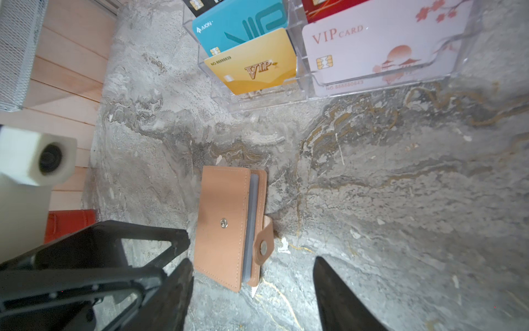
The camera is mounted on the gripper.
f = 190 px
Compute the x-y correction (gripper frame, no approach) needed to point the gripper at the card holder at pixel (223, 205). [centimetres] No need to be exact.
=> left by 3 cm / down by 3 cm
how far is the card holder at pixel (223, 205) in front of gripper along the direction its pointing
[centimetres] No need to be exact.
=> 9 cm
